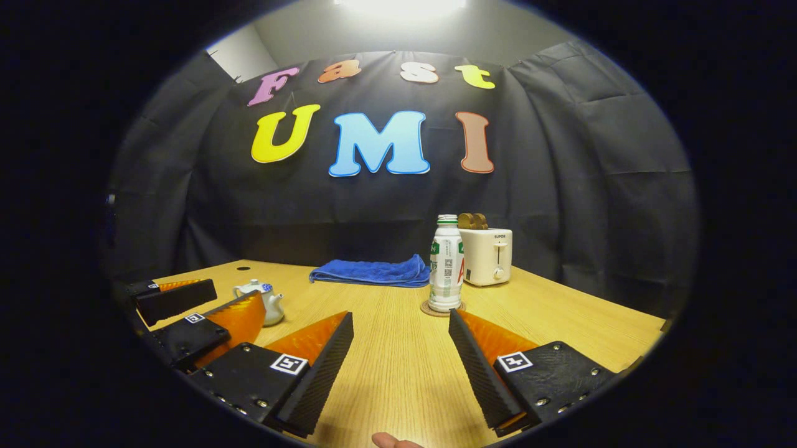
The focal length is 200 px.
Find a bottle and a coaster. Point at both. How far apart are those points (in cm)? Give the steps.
Bottle: pixel (446, 269), depth ≈ 33.3 cm
Coaster: pixel (427, 310), depth ≈ 35.6 cm
Gap in the image plane ≈ 10.3 cm
Depth gap = 35.6 - 33.3 = 2.3 cm
Distance = √(gap in the image plane² + depth gap²) = √(10.3² + 2.3²) = 10.6 cm
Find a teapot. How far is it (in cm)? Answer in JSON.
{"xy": [275, 313], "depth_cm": 25.8}
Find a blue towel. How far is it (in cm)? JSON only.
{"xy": [405, 274], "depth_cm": 53.5}
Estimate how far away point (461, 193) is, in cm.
67.9
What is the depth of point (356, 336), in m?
0.26
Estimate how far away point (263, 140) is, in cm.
62.5
